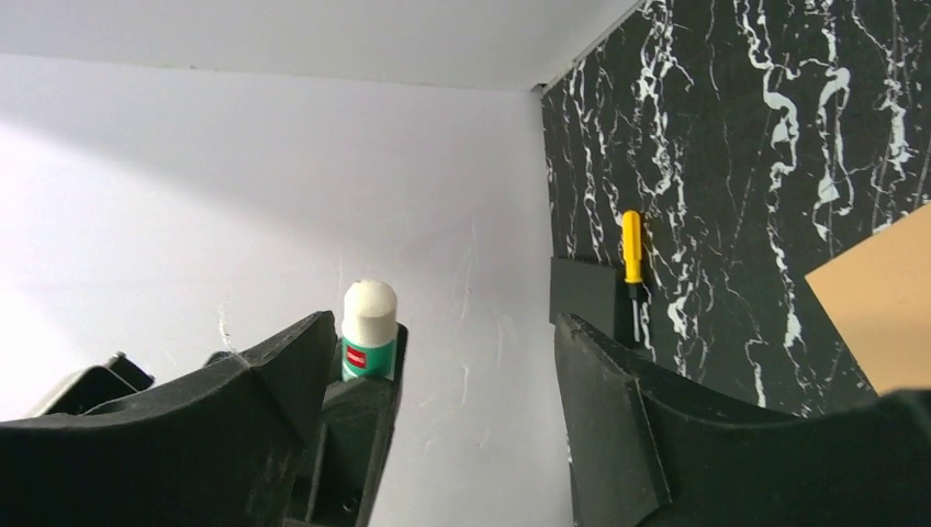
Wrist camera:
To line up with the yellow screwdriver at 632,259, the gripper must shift right.
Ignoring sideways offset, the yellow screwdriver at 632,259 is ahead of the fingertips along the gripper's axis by twenty-seven centimetres.
